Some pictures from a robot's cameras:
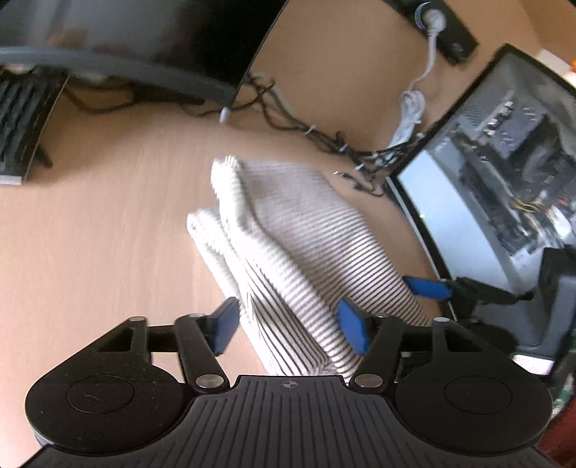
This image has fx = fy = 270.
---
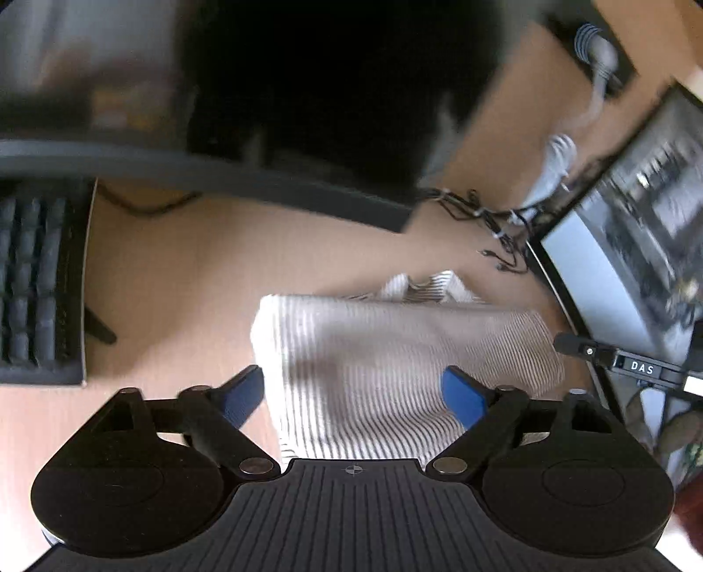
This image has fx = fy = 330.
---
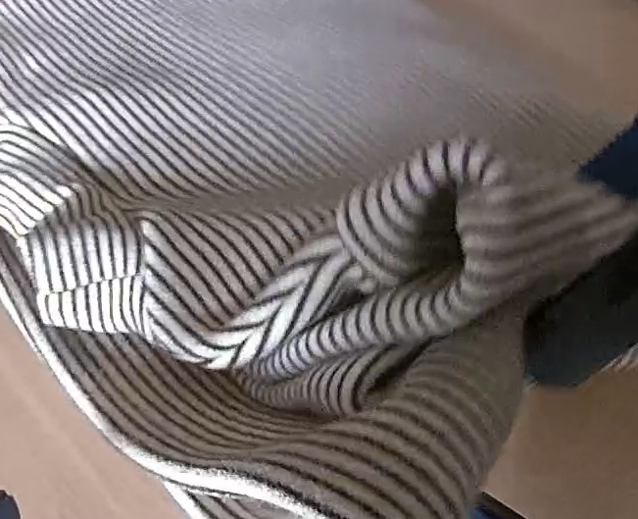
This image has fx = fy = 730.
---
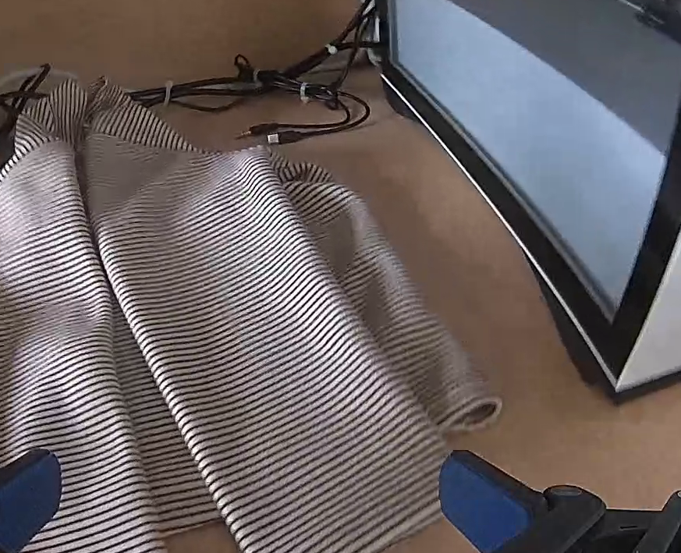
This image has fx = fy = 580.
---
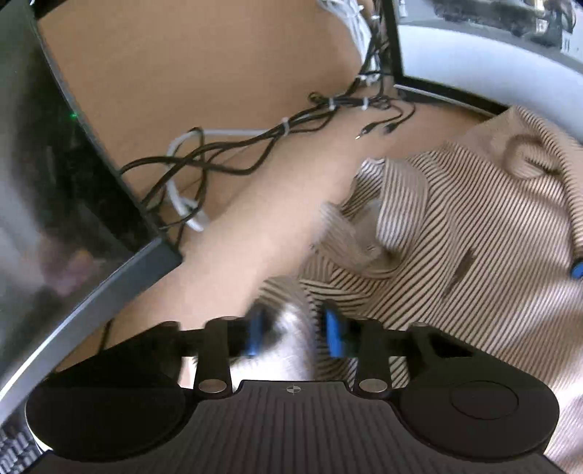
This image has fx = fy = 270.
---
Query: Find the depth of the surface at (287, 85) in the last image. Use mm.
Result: 315 mm
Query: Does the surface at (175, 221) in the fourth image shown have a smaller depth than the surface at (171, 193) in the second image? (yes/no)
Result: no
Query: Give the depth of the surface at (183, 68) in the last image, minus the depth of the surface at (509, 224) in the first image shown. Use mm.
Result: -62 mm
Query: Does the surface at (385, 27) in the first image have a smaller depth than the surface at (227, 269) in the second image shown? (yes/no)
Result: no
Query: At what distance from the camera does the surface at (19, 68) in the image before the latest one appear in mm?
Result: 427 mm
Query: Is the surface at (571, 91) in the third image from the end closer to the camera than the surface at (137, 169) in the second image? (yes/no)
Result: no
